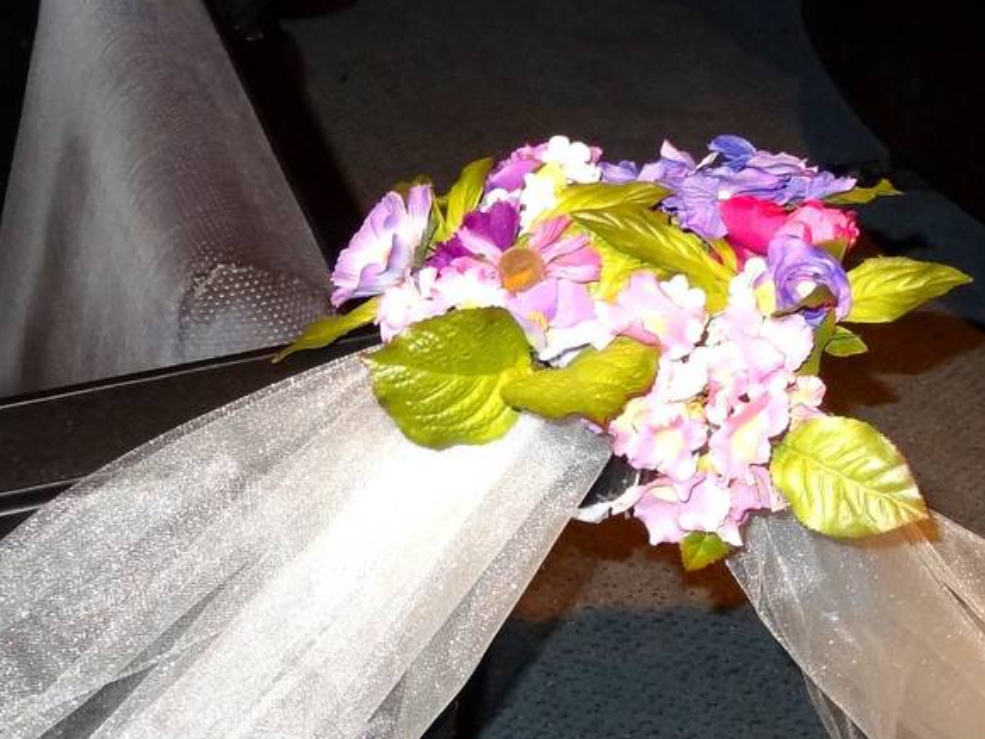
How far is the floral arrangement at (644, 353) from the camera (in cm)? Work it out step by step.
Edges: (321, 318), (928, 516)
True size ≈ 28.7 cm
Apparent size = √((928 - 321)² + (516 - 318)²) = 638 px
Focal length ≈ 1720 px
Distance from the camera = focal length × true size / apparent size = 1720 × 28.7 / 638 = 77.4 cm
